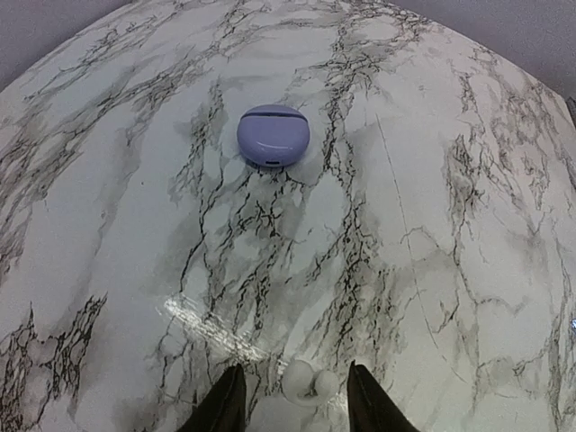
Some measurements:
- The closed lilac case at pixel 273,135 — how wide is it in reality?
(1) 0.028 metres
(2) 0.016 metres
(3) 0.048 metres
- (3)
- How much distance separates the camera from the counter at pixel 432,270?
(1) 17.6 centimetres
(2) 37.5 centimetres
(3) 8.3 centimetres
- (1)
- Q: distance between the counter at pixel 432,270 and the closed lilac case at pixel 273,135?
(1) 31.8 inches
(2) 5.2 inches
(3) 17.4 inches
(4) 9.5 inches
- (2)
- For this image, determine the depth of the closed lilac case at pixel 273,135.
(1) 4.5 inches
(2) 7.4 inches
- (2)
